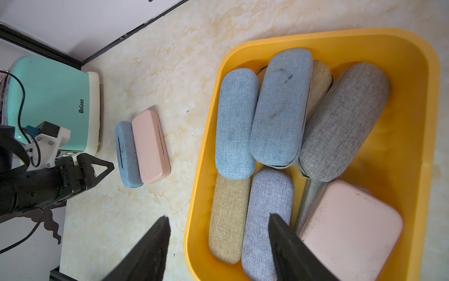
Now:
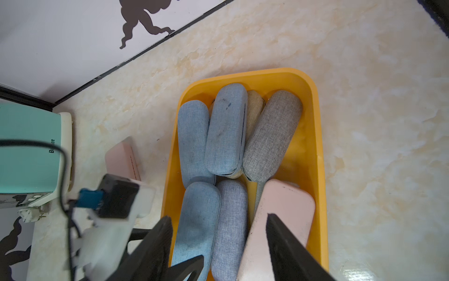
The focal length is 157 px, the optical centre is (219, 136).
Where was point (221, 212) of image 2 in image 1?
[261, 206]
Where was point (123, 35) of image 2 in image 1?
out of view
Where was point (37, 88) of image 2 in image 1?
[66, 45]
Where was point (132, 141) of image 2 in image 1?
[160, 109]
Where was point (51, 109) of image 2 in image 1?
[80, 68]
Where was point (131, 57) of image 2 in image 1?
[160, 13]
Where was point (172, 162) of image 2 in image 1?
[207, 140]
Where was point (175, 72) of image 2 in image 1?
[211, 32]
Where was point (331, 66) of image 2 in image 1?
[446, 32]
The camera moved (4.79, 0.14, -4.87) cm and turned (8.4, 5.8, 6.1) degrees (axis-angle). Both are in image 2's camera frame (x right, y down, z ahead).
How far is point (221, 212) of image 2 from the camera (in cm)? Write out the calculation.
Same point in image 1: (261, 206)
Lens distortion: small, but non-square pixels can throw off triangulation
Depth by eye ~ 27.7 cm
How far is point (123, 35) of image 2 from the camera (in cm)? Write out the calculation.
Same point in image 1: out of view, so can't triangulate
Depth by eye ~ 50.7 cm
